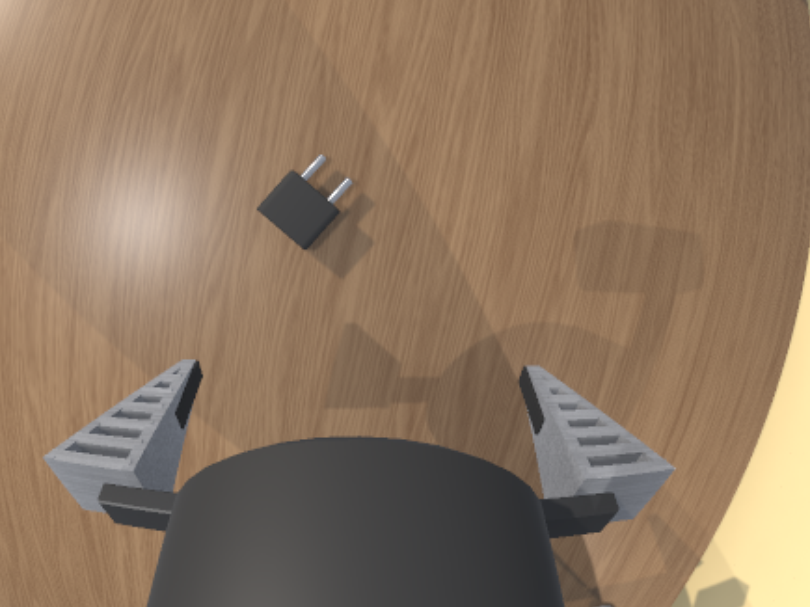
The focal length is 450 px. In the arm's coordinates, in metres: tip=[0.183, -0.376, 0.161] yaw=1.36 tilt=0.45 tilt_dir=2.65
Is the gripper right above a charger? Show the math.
Charger: at (302, 205)
Where the gripper would land: (332, 304)
Offset right in the picture ~ -0.018 m
Offset up in the picture ~ 0.054 m
Picture right, in the arm's axes = (cos(yaw), sin(yaw)) = (cos(1.36), sin(1.36)) = (0.209, 0.978)
Picture up, in the arm's axes = (-sin(yaw), cos(yaw)) = (-0.978, 0.209)
Move = offset right * picture right + offset up * picture up = -0.018 * (0.209, 0.978) + 0.054 * (-0.978, 0.209) = (-0.057, -0.006) m
New position = tip + move = (0.183, -0.376) + (-0.057, -0.006) = (0.126, -0.382) m
Distance to move = sqrt((-0.057)**2 + (-0.006)**2) = 0.057 m
Lined up (within 0.02 m)? 0.057 >= 0.02, so no
